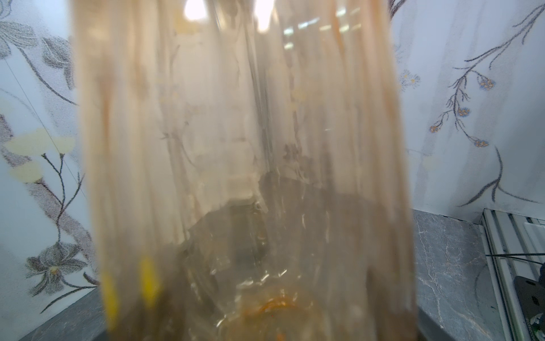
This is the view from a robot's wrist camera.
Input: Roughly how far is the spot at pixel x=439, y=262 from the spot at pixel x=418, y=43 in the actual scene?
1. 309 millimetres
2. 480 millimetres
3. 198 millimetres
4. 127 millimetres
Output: 2
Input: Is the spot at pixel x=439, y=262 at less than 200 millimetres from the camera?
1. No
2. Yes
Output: 1
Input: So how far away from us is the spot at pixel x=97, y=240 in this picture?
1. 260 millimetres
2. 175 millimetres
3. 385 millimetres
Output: 3
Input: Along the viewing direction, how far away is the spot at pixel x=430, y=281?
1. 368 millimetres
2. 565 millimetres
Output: 1
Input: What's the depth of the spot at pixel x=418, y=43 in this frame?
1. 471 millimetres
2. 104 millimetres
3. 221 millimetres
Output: 1
